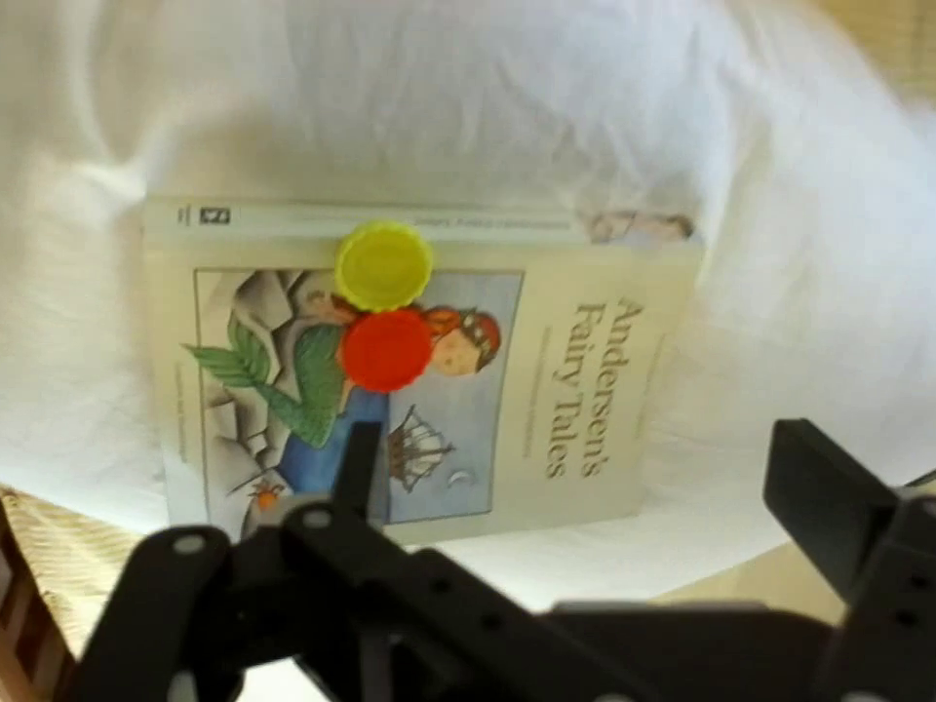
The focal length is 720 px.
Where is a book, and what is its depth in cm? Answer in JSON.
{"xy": [549, 308], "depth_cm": 26.7}
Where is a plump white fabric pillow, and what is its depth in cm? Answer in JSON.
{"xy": [701, 108], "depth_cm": 27.5}
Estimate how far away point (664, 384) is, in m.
0.316
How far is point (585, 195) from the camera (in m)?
0.261
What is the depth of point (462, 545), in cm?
36.3
